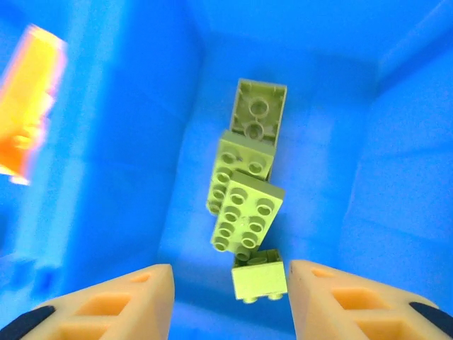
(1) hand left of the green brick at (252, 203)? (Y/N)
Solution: Y
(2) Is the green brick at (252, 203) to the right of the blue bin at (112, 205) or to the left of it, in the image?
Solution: Right
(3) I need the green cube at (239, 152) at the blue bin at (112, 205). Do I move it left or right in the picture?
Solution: Left
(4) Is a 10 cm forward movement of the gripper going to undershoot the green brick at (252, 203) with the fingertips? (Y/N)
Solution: N
